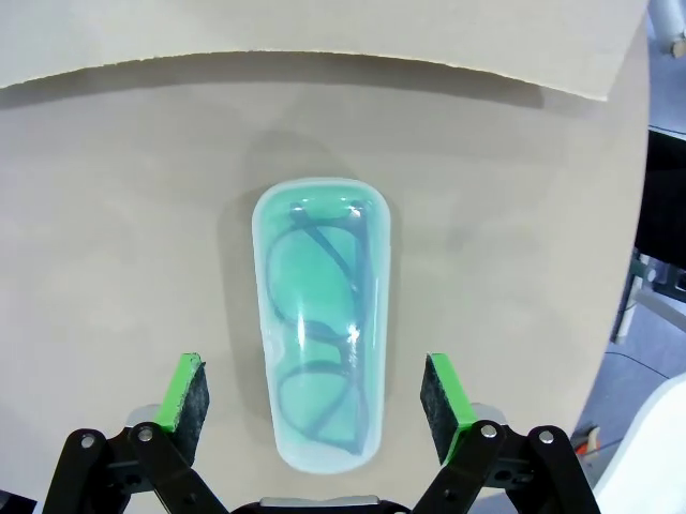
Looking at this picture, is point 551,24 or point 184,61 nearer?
point 551,24

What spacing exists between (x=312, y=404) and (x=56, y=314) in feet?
0.522

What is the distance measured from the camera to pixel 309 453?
0.219 m

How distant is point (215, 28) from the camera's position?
0.392ft

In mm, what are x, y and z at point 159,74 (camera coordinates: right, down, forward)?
(-86, -88, 151)

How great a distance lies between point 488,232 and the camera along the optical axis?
0.666 ft

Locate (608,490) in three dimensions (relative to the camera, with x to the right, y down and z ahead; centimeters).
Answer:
(36.0, 30.9, 37.4)

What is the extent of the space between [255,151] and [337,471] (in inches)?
7.89

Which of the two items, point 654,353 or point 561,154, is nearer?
point 561,154

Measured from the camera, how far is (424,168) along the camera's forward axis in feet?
0.610

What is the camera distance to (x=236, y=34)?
123 millimetres

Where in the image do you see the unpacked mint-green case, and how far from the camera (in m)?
(316,311), 0.190 m

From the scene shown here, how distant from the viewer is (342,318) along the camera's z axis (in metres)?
0.194

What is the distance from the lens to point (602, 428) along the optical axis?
1610mm

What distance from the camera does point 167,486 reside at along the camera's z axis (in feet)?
0.236

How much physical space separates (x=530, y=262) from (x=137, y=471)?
21.9cm

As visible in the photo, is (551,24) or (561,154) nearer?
(551,24)

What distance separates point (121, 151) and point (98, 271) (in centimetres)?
6.5
